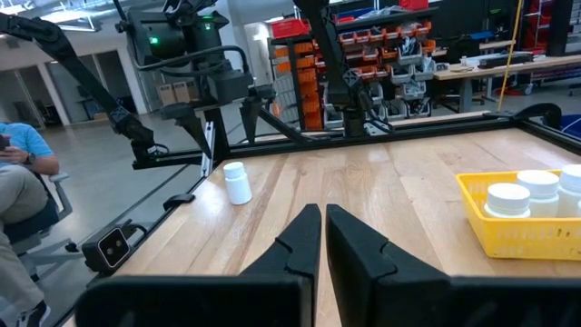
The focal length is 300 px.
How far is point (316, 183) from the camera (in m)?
0.570
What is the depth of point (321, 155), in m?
0.717
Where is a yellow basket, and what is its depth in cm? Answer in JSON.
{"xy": [531, 237], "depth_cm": 29.6}
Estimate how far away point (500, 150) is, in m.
0.570
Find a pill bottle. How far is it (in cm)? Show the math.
Location: (234, 173)
Endpoints: (232, 162), (242, 204)
Apparent span = sqrt((242 - 232)^2 + (204 - 162)^2) = 43 px
True span: about 7.9 cm
Depth = focal length * true span / apparent span = 300 * 7.9 / 43 = 55.1 cm
